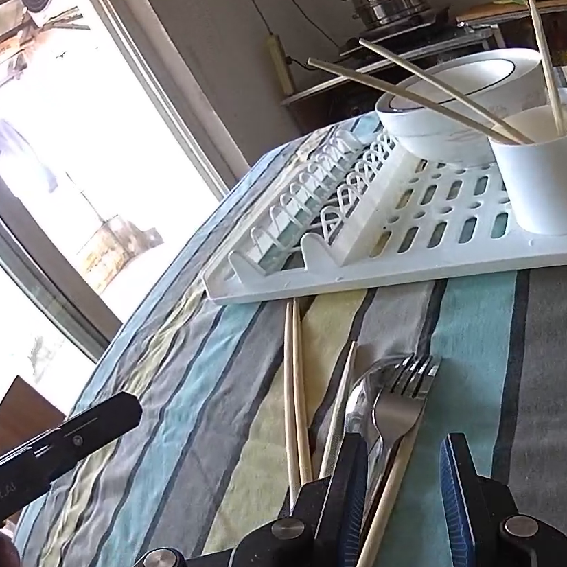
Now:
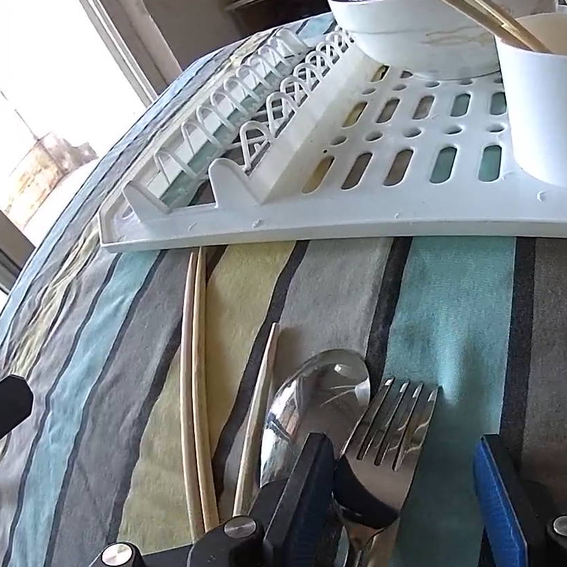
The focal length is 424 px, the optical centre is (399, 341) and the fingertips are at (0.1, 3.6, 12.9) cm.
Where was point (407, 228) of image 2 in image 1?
[442, 272]
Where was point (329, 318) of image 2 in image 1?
[392, 335]
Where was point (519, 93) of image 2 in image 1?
[508, 174]
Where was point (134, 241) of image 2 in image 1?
[239, 295]
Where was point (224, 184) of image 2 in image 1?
[312, 252]
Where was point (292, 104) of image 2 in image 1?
[356, 193]
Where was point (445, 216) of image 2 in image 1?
[467, 262]
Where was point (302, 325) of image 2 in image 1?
[373, 342]
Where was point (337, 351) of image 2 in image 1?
[396, 354]
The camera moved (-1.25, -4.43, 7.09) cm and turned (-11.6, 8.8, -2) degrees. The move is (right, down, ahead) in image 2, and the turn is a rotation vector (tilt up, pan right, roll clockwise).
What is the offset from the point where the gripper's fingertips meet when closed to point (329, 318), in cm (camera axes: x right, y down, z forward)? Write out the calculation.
Same point in image 1: (392, 335)
Lens distortion: small
Corrected for the turn = (392, 335) rotated by (11.6, -8.8, 2) degrees = (327, 245)
Disparity in y = 245 - 318 = -73 px
Pixels from centre = 245 - 341 = -96 px
Depth = (focal length * move down - pixels from centre * move ahead) / disparity = (424 * (-4.43) - (-96) * 7.09) / (-73) = (-1878.32 - (-680.64)) / (-73) = -1197.68 / (-73) = 16.4 cm
Right of the camera = (x - centre x) * depth / focal length = (329 - 399) * 16.4 / 424 = -2.7 cm
Down from the camera = (y - centre y) * depth / focal length = (318 - 341) * 16.4 / 424 = -0.9 cm
From the fingertips = (right, down, depth) - fingertips = (-2.7, -0.9, 16.4) - (0.1, 3.6, 12.9) = (-2.8, -4.5, 3.5) cm
If I closed now, would that point be between the fingertips? no
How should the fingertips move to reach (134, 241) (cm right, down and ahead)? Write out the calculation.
Same point in image 1: (239, 295)
Lens distortion: too large to triangulate
Estimated depth ~ 22.0 cm
Right of the camera ~ -16.4 cm
Down from the camera ~ -6.2 cm
From the fingertips = (right, down, depth) - fingertips = (-16.4, -6.2, 22.0) - (0.1, 3.6, 12.9) = (-16.5, -9.8, 9.1) cm
If I closed now, would that point be between the fingertips? no
